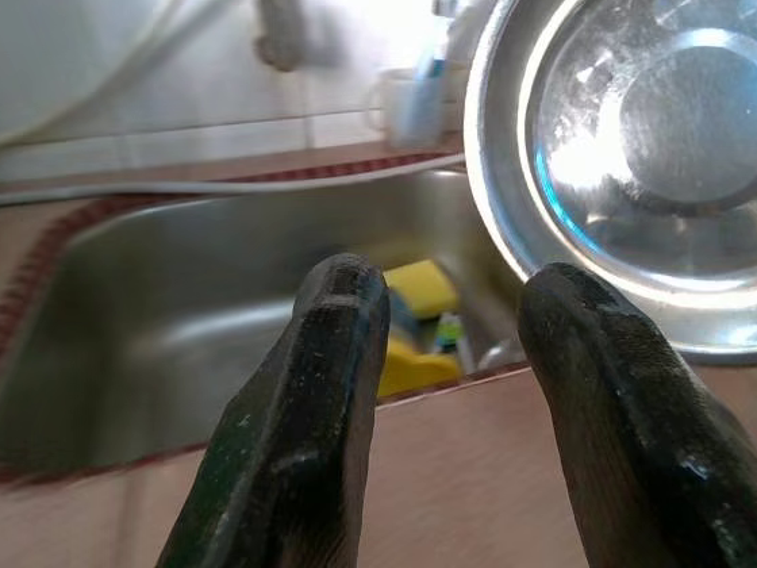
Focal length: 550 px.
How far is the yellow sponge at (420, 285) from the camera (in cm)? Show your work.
Physical size ≈ 6.4 cm
Opposite edges: (413, 263), (431, 317)
Size in the image = √((431 − 413)² + (317 − 263)²) = 57 px
Distance from the camera = focal length × physical size / size in the image = 550 × 6.4 / 57 = 61.8 cm
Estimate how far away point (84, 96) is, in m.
0.503
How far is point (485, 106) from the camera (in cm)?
17.6
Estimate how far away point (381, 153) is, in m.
0.590
